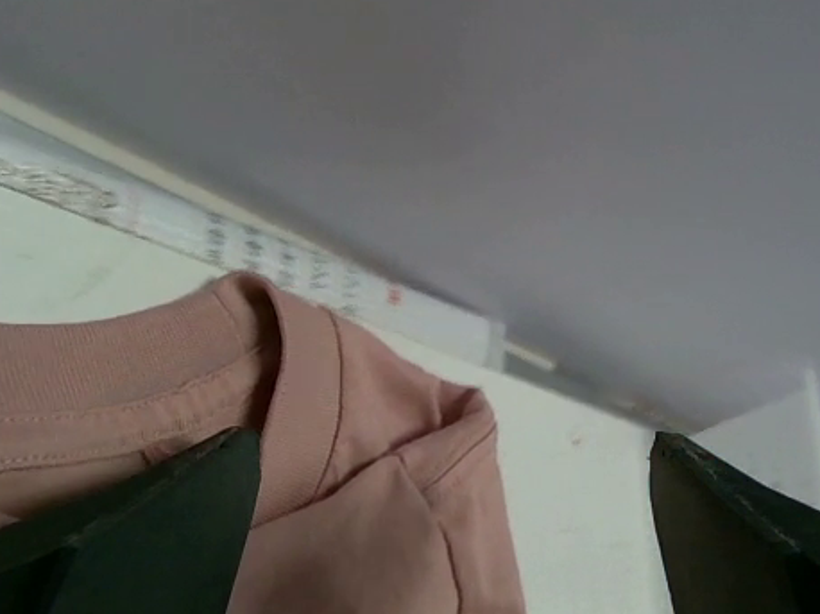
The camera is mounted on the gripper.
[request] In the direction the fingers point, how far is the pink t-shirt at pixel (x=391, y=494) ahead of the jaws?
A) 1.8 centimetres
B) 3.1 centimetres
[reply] A)
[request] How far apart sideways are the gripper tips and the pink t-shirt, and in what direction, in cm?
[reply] Left by 1.9 centimetres.
